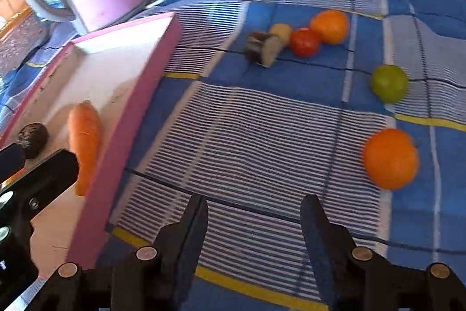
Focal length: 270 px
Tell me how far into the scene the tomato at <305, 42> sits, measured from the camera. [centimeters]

25.0 cm.

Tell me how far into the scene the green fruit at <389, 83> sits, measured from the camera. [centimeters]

19.7 cm.

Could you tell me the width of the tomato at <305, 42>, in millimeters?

30 mm.

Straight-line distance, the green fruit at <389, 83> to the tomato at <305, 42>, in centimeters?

9.2 cm.

